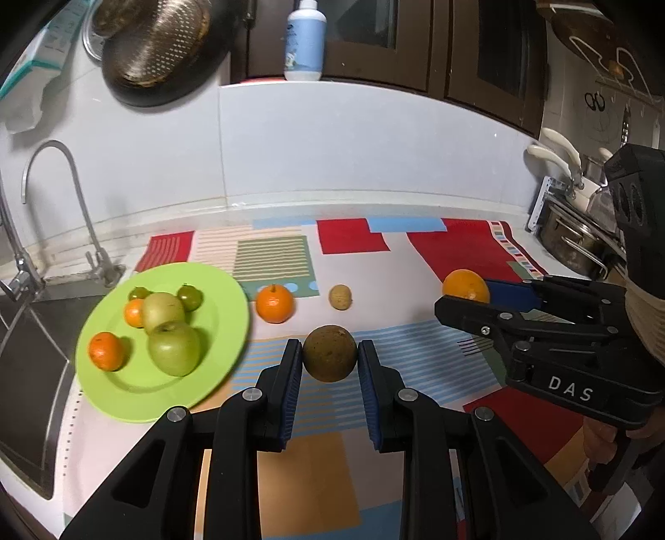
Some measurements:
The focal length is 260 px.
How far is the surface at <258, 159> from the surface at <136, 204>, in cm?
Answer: 23.9 cm.
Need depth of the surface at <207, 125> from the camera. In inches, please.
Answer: 11.8 in.
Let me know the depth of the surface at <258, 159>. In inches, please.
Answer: 14.0 in.
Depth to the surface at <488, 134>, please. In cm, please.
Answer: 37.8 cm.
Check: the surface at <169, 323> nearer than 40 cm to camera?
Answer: Yes.
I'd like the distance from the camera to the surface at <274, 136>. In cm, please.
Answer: 33.8 cm.
